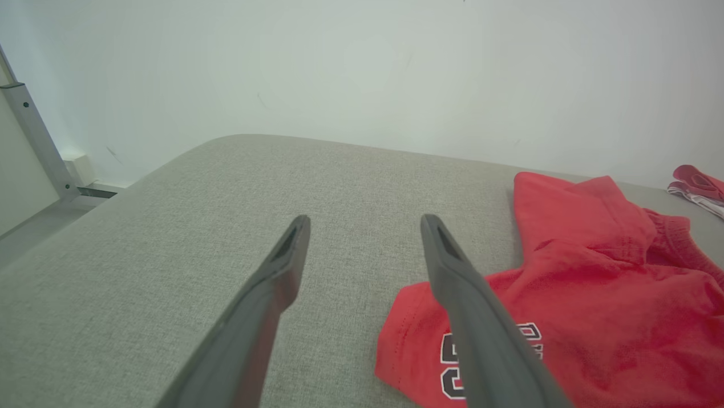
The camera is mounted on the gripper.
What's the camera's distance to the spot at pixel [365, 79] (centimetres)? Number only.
58.7
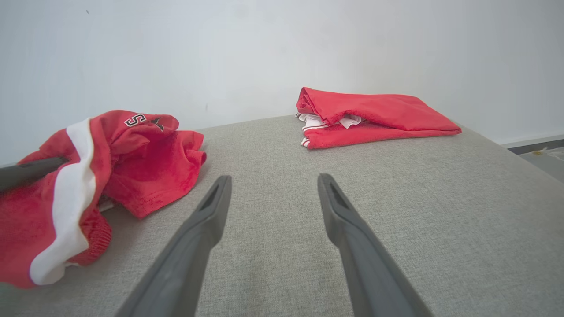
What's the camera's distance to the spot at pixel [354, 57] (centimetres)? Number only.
52.9
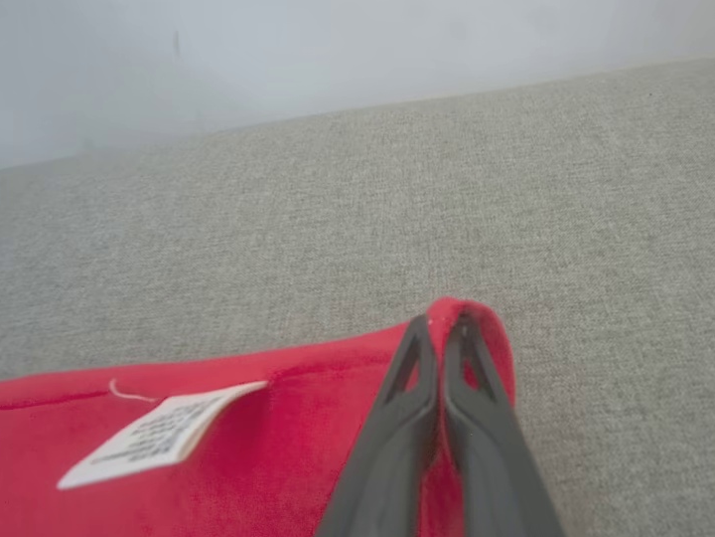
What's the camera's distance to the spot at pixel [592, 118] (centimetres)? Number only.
21.3
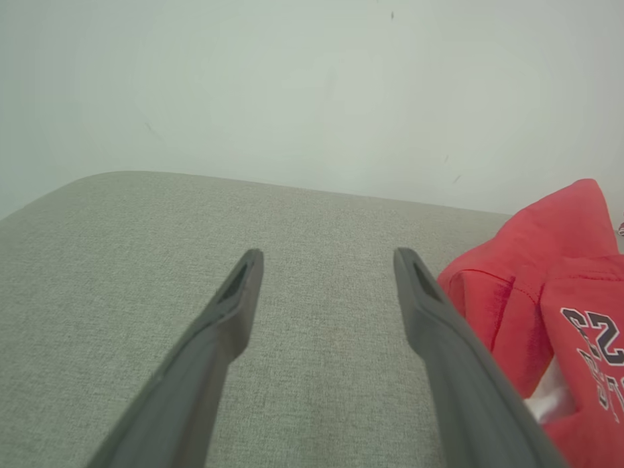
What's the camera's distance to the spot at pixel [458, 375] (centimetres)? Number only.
6.5
